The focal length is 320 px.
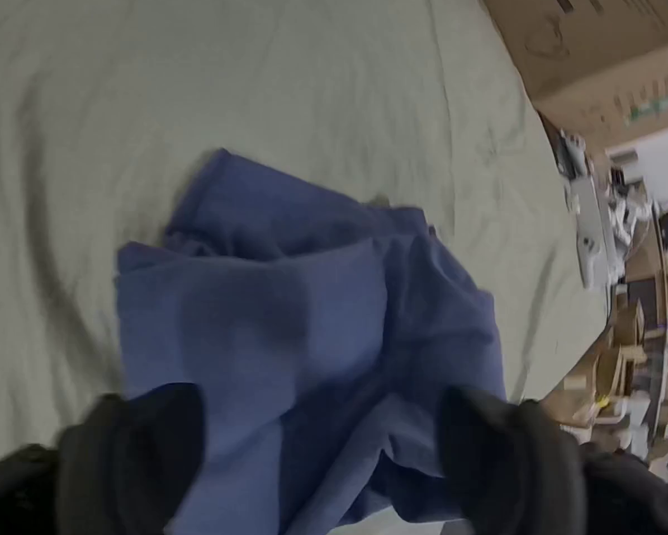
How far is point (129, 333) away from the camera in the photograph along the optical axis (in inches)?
4.73

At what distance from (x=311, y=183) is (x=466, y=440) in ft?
0.582

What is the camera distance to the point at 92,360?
0.127 m

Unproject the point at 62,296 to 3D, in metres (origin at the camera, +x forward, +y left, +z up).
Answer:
(0.123, 0.138, -0.017)

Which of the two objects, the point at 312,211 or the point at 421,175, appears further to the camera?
the point at 421,175

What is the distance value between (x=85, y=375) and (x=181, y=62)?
20.2 cm

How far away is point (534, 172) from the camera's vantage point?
19.19 inches

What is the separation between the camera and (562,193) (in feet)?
1.933

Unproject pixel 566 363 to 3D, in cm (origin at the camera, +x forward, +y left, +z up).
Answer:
(48.3, -44.0, -18.8)

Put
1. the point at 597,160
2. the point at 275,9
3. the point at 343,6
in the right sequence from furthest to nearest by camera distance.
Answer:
the point at 597,160 → the point at 343,6 → the point at 275,9

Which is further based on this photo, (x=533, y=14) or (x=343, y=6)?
(x=533, y=14)

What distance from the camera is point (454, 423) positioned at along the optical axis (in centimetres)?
8.9

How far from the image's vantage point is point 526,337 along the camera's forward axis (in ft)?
1.235

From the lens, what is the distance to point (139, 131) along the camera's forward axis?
15.3 centimetres

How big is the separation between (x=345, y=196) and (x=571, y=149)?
879 mm

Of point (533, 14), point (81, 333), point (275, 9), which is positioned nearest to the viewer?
point (81, 333)

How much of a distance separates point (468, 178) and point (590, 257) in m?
0.526

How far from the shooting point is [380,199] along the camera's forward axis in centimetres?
25.0

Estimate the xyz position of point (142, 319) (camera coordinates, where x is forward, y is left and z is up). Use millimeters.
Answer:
(122, 84, -24)

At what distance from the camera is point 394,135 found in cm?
27.3

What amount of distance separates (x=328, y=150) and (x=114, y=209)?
6.05 inches

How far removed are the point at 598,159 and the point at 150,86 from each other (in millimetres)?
1327

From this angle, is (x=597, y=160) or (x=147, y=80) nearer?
(x=147, y=80)
